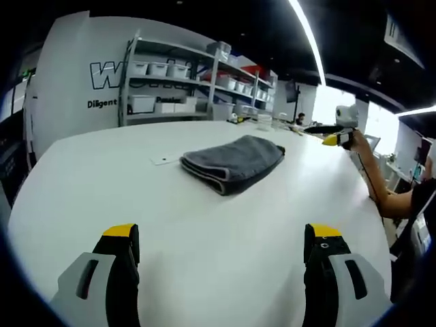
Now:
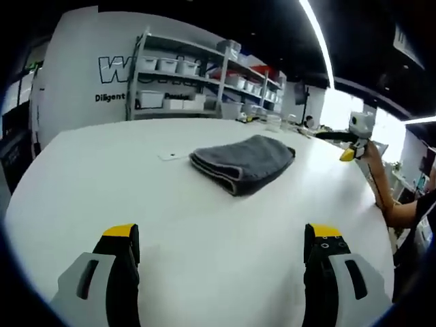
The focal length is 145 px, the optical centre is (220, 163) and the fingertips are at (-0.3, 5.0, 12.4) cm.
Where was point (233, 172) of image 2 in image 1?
[220, 173]
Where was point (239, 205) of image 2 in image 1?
[229, 204]
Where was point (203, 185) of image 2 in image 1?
[194, 187]
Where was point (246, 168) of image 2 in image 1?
[233, 169]
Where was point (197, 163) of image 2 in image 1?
[187, 166]
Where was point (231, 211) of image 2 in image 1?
[223, 211]
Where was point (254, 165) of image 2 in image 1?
[242, 164]
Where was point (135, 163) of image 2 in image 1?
[129, 168]
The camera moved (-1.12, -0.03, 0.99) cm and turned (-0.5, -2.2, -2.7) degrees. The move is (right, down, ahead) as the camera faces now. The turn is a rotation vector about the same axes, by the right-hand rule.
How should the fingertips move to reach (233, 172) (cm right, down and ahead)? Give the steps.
Same point in image 1: (220, 173)
Lens distortion: small
Without the rotation = (220, 173) rotated by (0.5, 2.2, 2.7) degrees = (225, 172)
Disparity in x = 225 - 233 = -8 px, too small to triangulate
Depth by eye: about 23.9 cm
Right of the camera = (x - centre x) * depth / focal length = (233 - 220) * 23.9 / 145 = 2.1 cm
Down from the camera = (y - centre y) * depth / focal length = (172 - 163) * 23.9 / 145 = 1.5 cm
From the fingertips = (right, down, depth) - fingertips = (2.1, 1.5, 23.9) - (-0.3, 5.0, 12.4) = (2.4, -3.5, 11.5) cm
Between the fingers? no
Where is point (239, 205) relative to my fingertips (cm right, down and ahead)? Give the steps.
Same point in image 1: (229, 204)
Lens distortion: small
Without the rotation = (229, 204) rotated by (0.5, 2.2, 2.7) degrees = (233, 203)
Disparity in x = 233 - 239 = -6 px, too small to triangulate
Depth by eye: about 21.9 cm
Right of the camera: about 3.0 cm
Down from the camera: about 6.5 cm
From the fingertips = (right, down, depth) - fingertips = (3.0, 6.5, 21.9) - (-0.3, 5.0, 12.4) = (3.3, 1.5, 9.5) cm
Between the fingers? no
